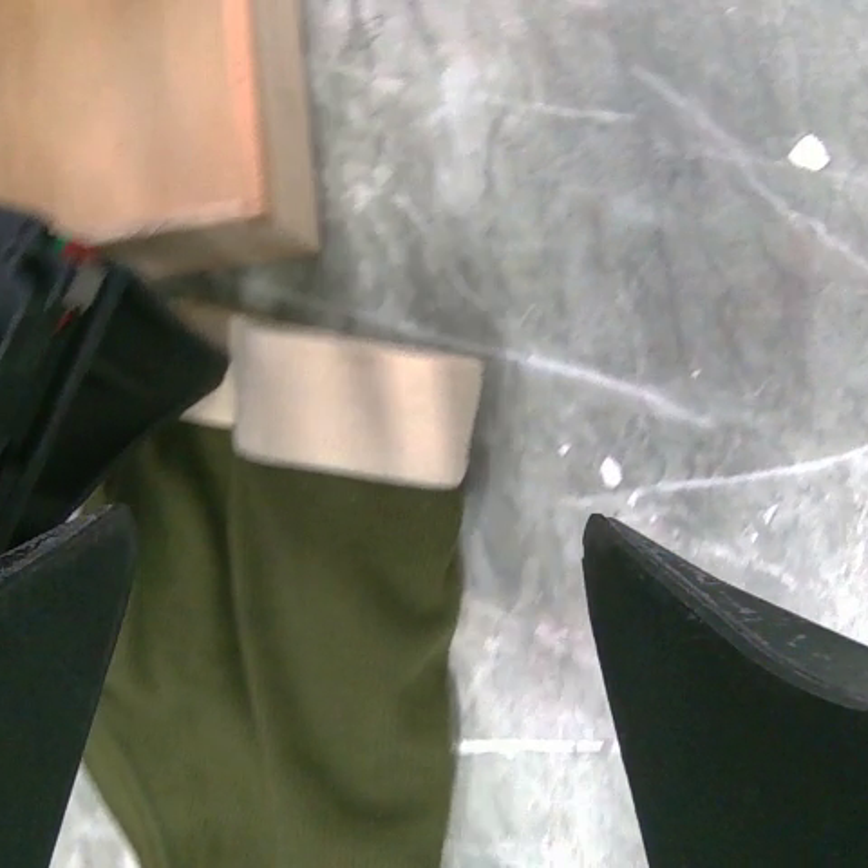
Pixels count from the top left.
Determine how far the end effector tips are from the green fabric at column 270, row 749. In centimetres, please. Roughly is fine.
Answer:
13 centimetres
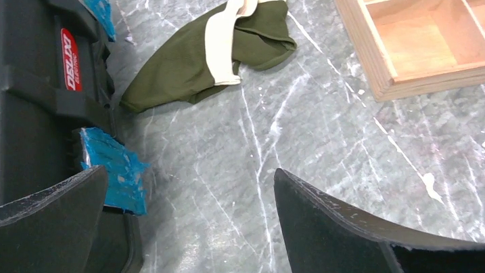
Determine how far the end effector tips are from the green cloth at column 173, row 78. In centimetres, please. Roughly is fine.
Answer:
26 centimetres
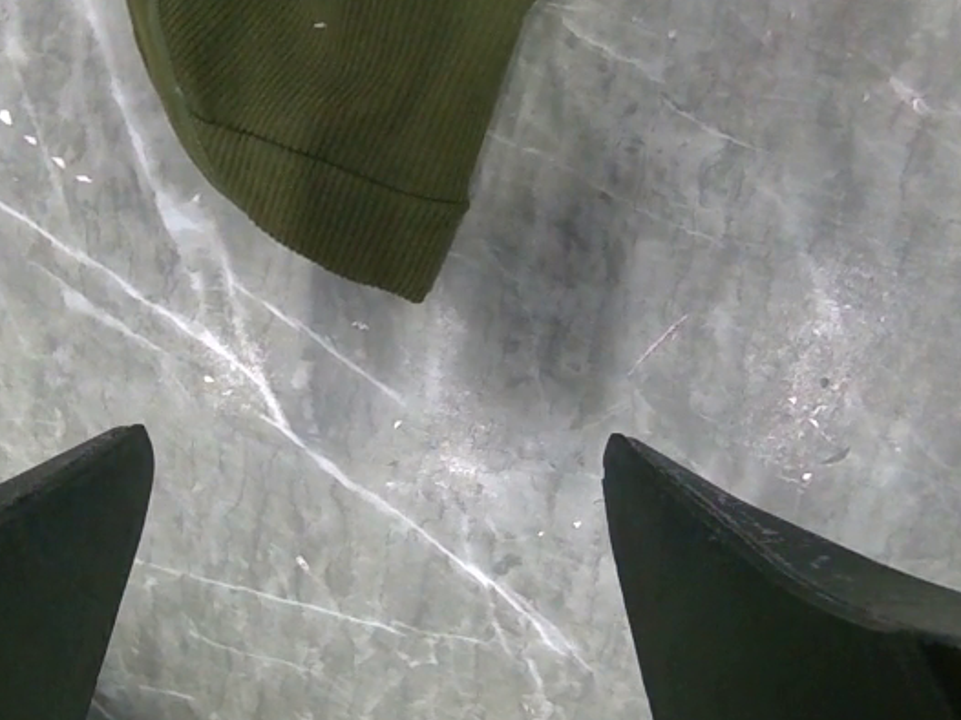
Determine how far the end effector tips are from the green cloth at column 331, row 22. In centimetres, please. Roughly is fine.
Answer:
11 centimetres
